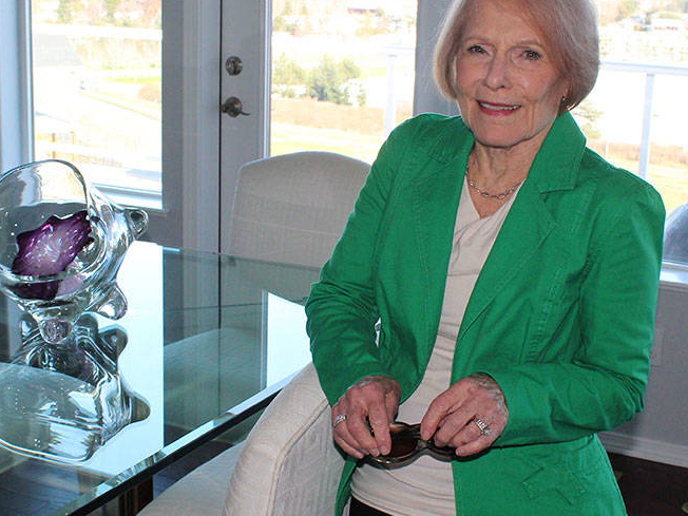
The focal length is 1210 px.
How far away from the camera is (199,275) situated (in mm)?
2862

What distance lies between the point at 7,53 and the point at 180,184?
890 millimetres

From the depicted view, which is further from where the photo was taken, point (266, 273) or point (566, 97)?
point (266, 273)

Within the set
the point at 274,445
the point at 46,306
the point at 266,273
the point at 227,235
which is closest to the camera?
the point at 274,445

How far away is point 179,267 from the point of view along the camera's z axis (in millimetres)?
2936

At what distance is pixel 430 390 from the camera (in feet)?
5.07

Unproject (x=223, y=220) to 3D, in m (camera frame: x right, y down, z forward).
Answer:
(-0.43, -0.13, 4.31)

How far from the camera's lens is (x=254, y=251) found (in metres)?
3.08

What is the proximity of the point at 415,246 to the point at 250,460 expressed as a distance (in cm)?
36

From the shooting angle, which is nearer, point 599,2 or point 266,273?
point 266,273

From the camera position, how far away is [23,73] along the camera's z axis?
4.57 m

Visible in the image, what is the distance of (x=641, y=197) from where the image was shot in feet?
4.89

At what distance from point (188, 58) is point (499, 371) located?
2925 mm

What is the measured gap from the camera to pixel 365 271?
1.67 m

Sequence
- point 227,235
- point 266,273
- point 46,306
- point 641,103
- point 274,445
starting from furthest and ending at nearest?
1. point 227,235
2. point 641,103
3. point 266,273
4. point 46,306
5. point 274,445

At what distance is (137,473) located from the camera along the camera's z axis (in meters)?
1.77

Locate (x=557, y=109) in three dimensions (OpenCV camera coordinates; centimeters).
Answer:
(27, -19, 156)

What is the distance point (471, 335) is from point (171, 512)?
0.94 m

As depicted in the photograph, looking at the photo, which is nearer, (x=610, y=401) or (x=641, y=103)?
(x=610, y=401)

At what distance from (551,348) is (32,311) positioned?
1177 mm

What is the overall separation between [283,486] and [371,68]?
2.75 metres

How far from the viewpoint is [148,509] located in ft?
7.41

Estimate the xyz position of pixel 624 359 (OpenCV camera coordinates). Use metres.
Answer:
(0.34, 0.12, 1.46)
